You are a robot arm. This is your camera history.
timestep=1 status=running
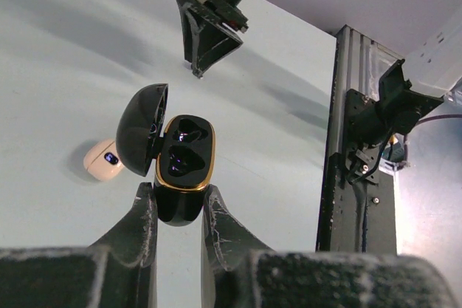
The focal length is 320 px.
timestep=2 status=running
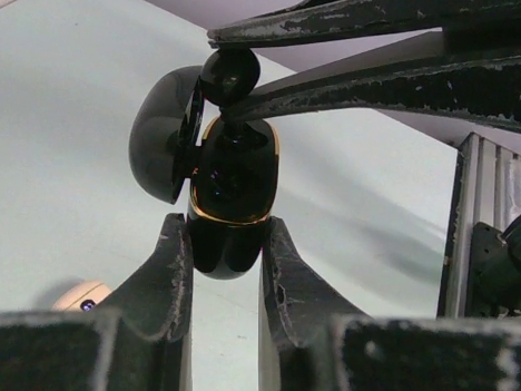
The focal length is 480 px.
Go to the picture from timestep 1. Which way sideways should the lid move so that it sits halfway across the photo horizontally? Right
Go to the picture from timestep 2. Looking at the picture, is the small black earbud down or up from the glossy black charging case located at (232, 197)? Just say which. Up
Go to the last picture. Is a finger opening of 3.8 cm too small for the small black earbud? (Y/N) N
